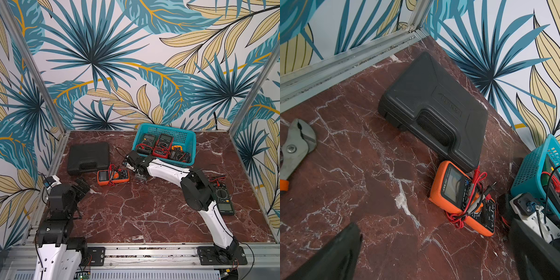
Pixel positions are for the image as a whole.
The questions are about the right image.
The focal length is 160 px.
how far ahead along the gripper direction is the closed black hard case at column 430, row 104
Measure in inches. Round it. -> About 10 inches
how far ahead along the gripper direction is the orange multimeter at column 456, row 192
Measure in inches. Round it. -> About 6 inches
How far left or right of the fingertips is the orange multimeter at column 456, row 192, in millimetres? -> 40 millimetres right
